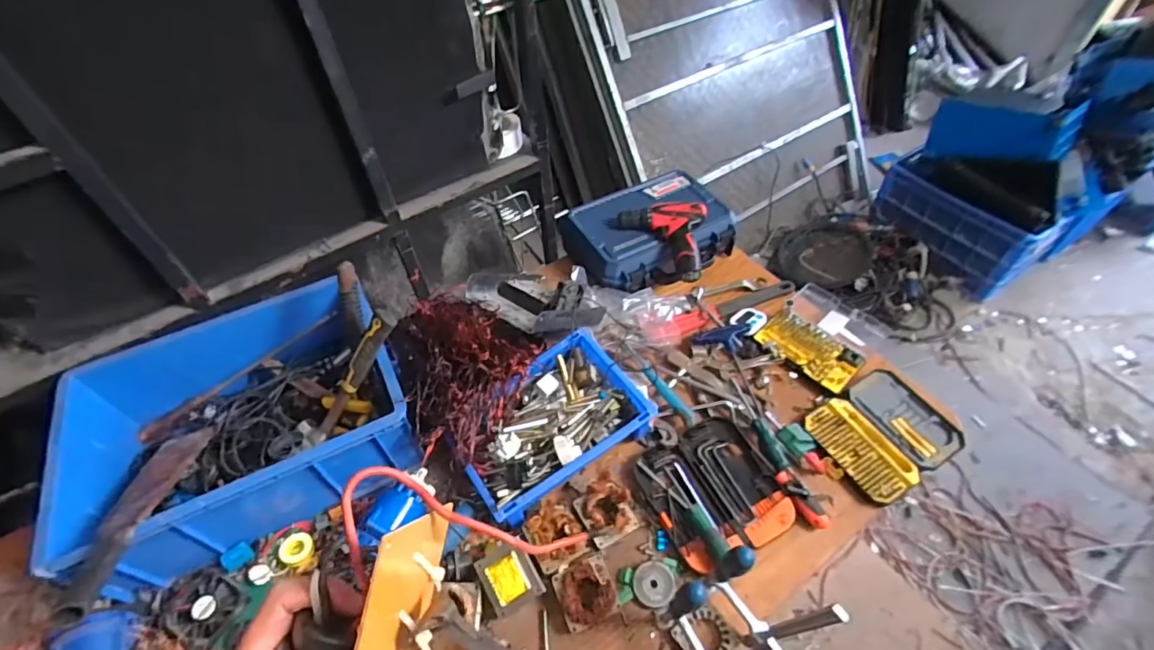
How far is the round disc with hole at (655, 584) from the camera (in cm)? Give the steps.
Endpoints: (655, 558), (655, 609)
Actual size ~ 7.6 cm
Apparent size = 609 - 558 = 51 px
Focal length ~ 520 px
Distance = focal length * actual size / apparent size = 520 * 7.6 / 51 = 77.5 cm
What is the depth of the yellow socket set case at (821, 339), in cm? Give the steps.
Endpoints: (790, 297), (887, 369)
Actual size ~ 24.4 cm
Apparent size = sqrt((887 - 790)**2 + (369 - 297)**2) = 121 px
Distance = focal length * actual size / apparent size = 520 * 24.4 / 121 = 104.9 cm
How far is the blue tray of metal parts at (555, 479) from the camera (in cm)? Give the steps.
Endpoints: (470, 483), (625, 372)
Actual size ~ 32.8 cm
Apparent size = sqrt((625 - 470)**2 + (483 - 372)**2) = 191 px
Distance = focal length * actual size / apparent size = 520 * 32.8 / 191 = 89.3 cm
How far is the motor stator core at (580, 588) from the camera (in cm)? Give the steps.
Endpoints: (573, 559), (597, 625)
Actual size ~ 10.2 cm
Apparent size = sqrt((597 - 573)**2 + (625 - 559)**2) = 70 px
Distance = focal length * actual size / apparent size = 520 * 10.2 / 70 = 75.8 cm
